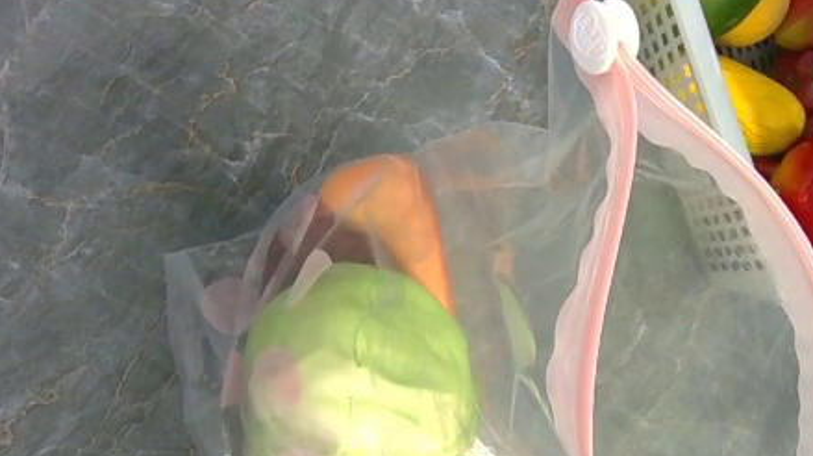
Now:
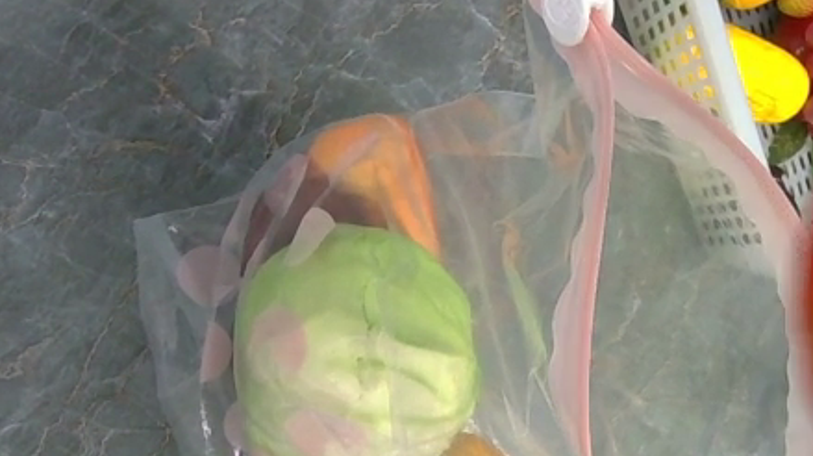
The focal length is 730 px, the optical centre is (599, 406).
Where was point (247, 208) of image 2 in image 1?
[265, 244]
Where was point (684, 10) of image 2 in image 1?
[682, 49]
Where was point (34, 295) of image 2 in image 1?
[71, 326]
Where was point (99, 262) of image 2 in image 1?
[131, 294]
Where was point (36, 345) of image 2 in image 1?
[72, 372]
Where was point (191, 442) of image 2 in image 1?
out of view
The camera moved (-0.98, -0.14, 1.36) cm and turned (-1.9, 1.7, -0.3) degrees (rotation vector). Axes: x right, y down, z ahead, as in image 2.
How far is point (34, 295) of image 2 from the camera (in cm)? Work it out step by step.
Same point in image 1: (71, 326)
Lens distortion: too large to triangulate
Depth by eye ≈ 29.0 cm
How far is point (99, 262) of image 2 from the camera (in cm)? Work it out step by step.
Same point in image 1: (131, 294)
Lens distortion: small
Without the rotation = (131, 294) rotated by (1.9, -1.7, 0.3) degrees = (98, 264)
Parallax in y = 264 - 262 = 2 px, too small to triangulate
Depth by eye ≈ 30.2 cm
